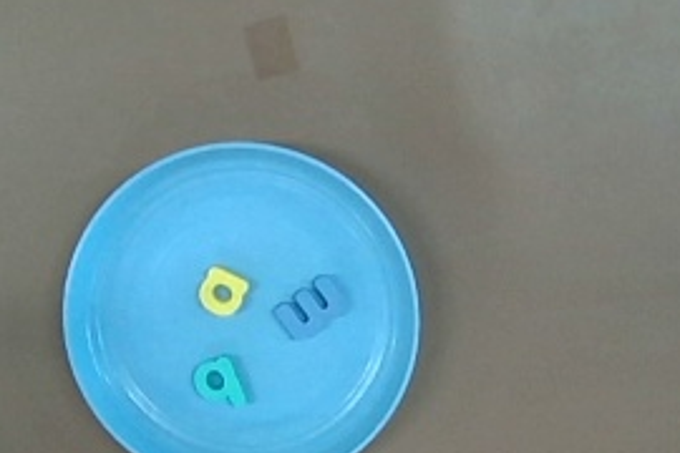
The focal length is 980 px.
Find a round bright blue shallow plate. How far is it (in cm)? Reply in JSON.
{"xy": [268, 212], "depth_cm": 54.8}
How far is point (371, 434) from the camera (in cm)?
55.6
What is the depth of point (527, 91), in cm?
53.7
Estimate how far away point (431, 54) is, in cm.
53.3
